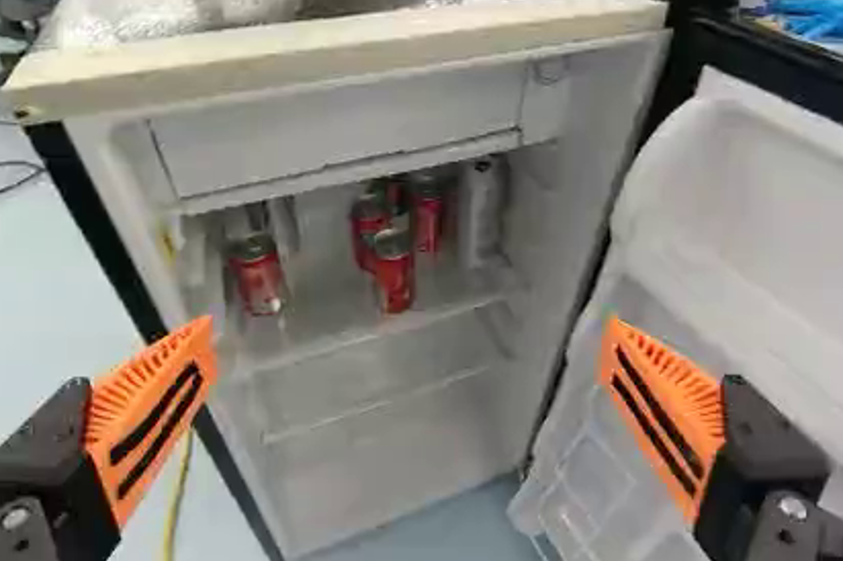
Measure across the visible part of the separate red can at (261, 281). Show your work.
Actual size ≈ 10.5 cm
Edges: (247, 238), (272, 314)
Size in pixels = √((272 - 247)² + (314 - 238)²) = 80 px
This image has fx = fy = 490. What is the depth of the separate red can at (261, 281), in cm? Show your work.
Depth = focal length · actual size / size in pixels = 490 · 10.5 / 80 = 64.3 cm
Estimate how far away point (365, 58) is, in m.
0.305
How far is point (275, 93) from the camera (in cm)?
30.0
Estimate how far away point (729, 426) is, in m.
0.117
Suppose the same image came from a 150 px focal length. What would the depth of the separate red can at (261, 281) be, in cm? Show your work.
Depth = focal length · actual size / size in pixels = 150 · 10.5 / 80 = 19.7 cm
